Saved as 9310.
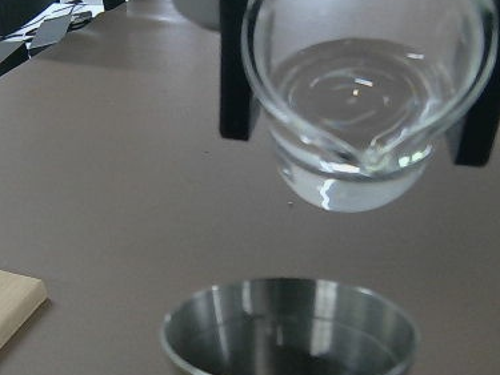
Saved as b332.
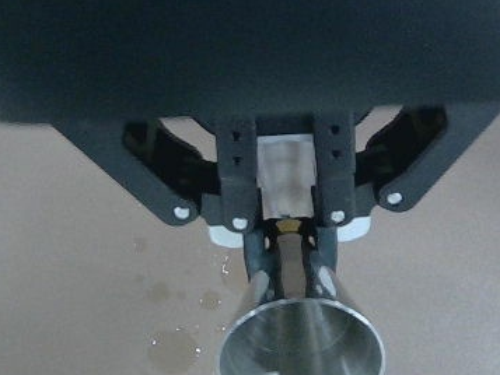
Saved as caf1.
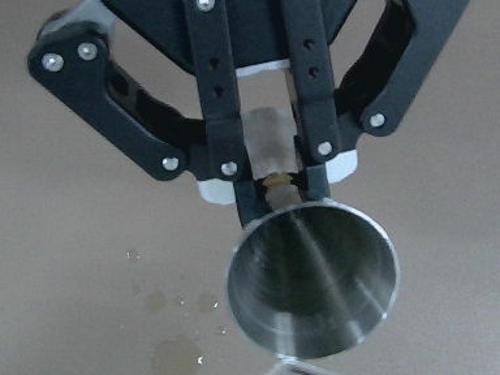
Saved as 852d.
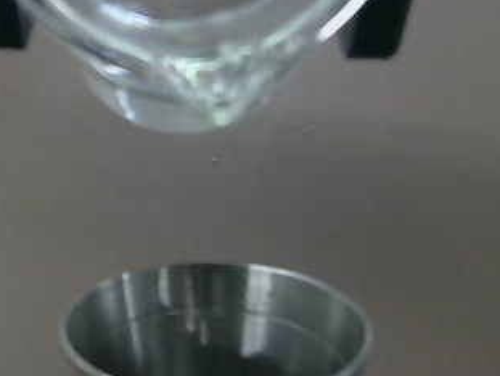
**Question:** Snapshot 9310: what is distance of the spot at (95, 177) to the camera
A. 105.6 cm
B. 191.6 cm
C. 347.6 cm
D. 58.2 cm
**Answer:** D

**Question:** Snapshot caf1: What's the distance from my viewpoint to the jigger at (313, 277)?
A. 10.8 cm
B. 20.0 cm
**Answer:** B

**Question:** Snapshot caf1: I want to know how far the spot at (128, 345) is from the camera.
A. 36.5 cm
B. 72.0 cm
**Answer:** A

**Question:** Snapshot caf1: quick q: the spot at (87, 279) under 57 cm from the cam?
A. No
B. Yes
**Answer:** B

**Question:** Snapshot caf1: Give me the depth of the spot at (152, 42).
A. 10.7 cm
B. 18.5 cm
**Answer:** B

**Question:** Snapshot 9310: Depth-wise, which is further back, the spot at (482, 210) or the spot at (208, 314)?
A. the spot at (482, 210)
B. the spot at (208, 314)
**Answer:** A

